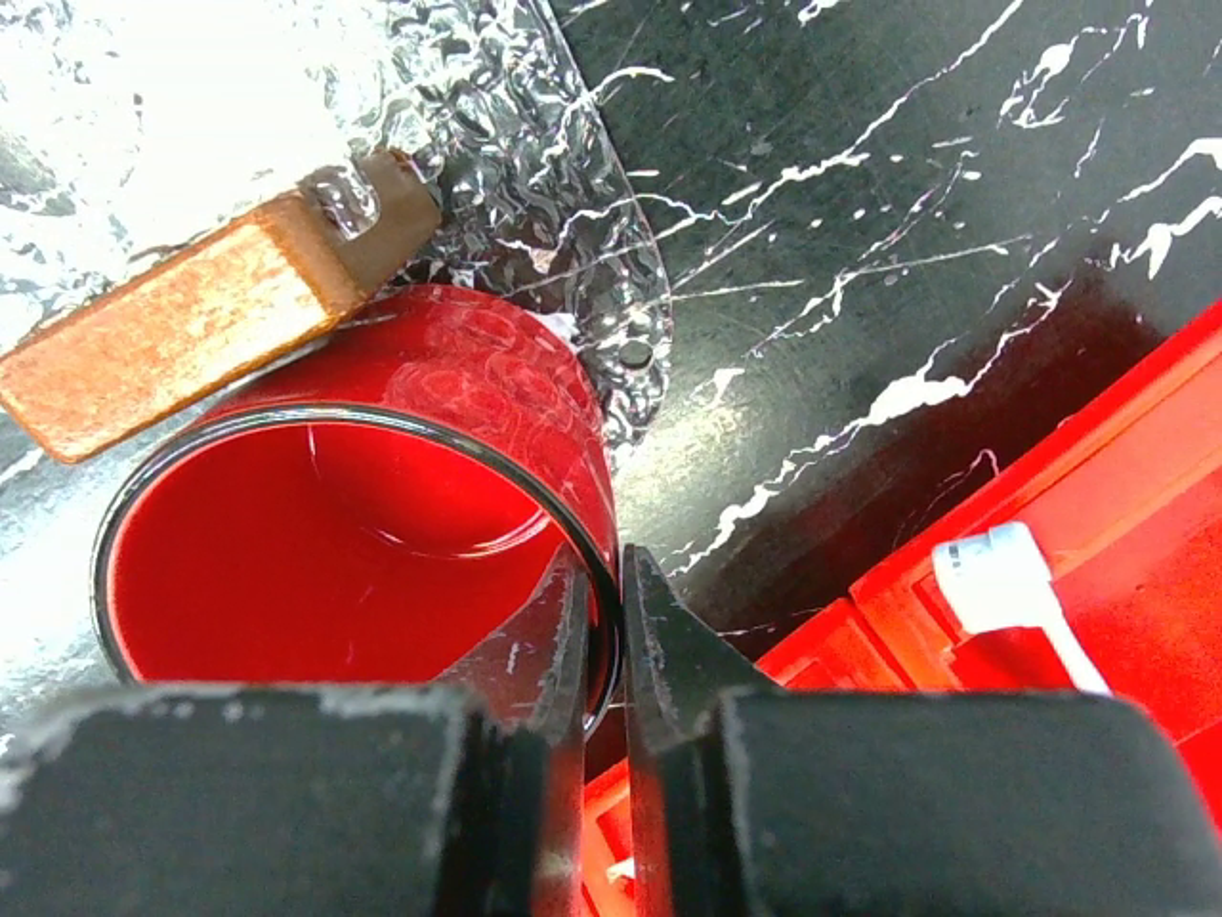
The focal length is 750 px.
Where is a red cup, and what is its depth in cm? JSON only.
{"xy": [358, 516], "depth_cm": 19.3}
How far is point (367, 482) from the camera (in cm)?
19.1
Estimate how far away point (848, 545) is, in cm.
23.2
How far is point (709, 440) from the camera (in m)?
0.212
